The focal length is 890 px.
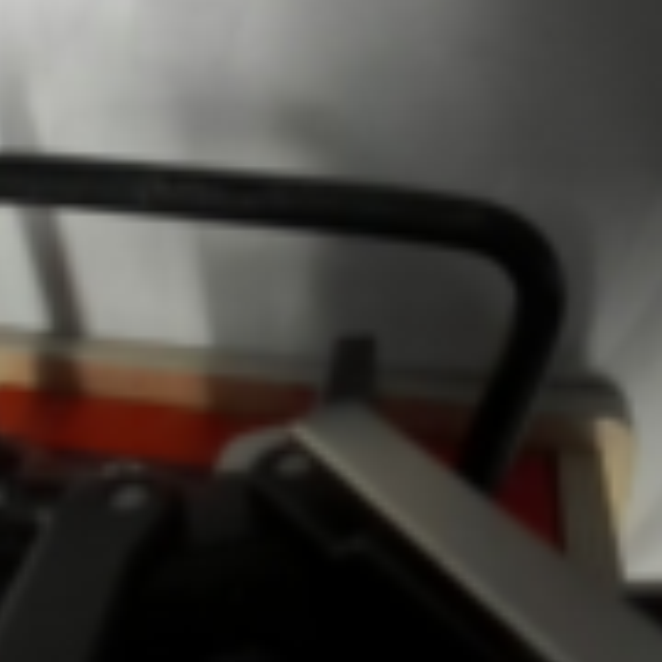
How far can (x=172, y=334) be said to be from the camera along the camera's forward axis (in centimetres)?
20.0

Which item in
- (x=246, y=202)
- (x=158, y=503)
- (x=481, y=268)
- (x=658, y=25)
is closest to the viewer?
(x=158, y=503)

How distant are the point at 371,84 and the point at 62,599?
111 mm

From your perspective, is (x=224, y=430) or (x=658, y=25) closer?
(x=658, y=25)

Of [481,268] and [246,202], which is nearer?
[246,202]

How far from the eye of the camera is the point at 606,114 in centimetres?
16.4

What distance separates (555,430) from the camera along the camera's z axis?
0.188 meters

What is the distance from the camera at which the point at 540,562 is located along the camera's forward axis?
85 millimetres

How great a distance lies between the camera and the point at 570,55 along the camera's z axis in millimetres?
160

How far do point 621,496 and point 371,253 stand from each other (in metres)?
0.076

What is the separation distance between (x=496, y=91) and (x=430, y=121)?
0.046 ft

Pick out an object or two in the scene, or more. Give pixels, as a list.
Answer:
- dark wire loop handle (216, 194)

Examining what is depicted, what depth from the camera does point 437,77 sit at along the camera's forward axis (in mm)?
166

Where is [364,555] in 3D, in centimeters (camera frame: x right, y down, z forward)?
(0.4, 2.3, 9.6)

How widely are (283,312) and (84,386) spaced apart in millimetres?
46

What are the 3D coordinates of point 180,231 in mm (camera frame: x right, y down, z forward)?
(-31, -21, 188)

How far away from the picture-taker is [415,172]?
175mm

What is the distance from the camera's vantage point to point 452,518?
0.092 m
